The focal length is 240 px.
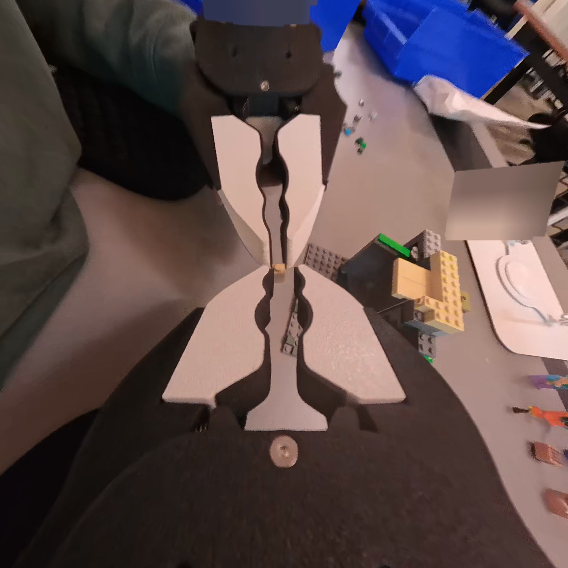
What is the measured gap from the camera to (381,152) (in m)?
0.40

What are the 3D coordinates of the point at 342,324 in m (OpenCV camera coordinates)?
(0.021, 0.015, 0.087)

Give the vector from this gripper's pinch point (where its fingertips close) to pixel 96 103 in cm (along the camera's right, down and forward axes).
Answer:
(-18.6, -17.1, 9.2)

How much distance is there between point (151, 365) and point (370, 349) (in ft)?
0.22

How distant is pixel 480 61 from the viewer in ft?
1.62

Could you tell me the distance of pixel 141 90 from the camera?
234 millimetres

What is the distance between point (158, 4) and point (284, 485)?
1.050 feet

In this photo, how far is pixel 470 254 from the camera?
1.182 feet

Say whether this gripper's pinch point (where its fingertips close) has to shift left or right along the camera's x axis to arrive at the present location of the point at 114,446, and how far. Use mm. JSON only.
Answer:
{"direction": "left", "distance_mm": 38}

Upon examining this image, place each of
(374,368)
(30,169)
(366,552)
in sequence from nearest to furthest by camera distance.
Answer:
(366,552) < (374,368) < (30,169)

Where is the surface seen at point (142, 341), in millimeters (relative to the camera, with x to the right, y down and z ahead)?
(-111, 46, 188)

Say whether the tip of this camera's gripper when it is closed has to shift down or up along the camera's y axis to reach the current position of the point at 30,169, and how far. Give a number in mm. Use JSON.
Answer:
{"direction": "up", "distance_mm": 72}

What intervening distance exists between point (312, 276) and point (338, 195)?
0.25 metres

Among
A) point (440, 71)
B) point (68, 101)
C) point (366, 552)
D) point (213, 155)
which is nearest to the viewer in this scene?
point (366, 552)

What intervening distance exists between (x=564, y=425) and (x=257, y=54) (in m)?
0.47

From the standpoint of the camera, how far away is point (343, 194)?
0.33 metres

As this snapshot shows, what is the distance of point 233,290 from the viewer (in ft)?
0.34

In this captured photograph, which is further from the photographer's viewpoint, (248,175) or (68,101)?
(68,101)

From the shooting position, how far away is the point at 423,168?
420 mm

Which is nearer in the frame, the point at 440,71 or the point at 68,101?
the point at 68,101

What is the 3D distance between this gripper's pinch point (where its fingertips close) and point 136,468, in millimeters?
111

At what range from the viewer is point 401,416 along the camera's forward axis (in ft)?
0.20

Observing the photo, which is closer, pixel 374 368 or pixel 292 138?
pixel 374 368

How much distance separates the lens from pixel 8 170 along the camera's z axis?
155mm

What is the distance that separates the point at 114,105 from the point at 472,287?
487 mm

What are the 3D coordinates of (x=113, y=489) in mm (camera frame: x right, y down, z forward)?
(-32, 38, 44)

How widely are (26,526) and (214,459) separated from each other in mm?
166
